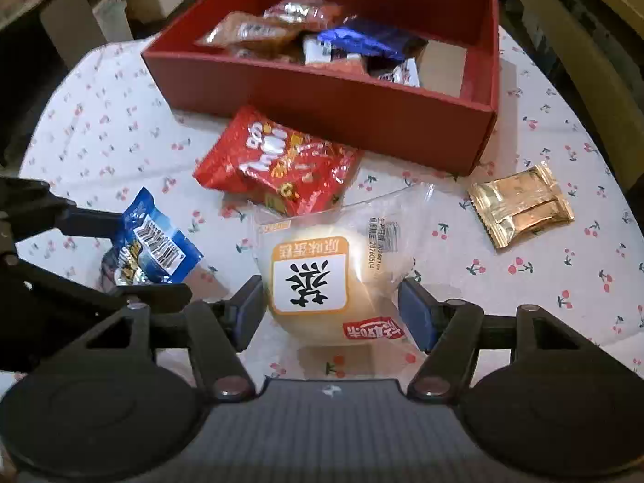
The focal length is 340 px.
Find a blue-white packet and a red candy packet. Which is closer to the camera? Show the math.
Blue-white packet: at (147, 243), depth ≈ 18.5 cm
Red candy packet: at (293, 172), depth ≈ 22.9 cm
Compare the depths: 18.5 < 22.9
Closer to the camera: blue-white packet
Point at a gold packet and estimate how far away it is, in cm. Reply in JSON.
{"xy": [520, 203], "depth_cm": 21.6}
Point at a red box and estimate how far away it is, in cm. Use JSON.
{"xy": [431, 129], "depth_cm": 21.4}
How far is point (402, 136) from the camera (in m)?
0.233
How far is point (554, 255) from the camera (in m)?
0.206
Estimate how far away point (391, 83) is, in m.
0.199
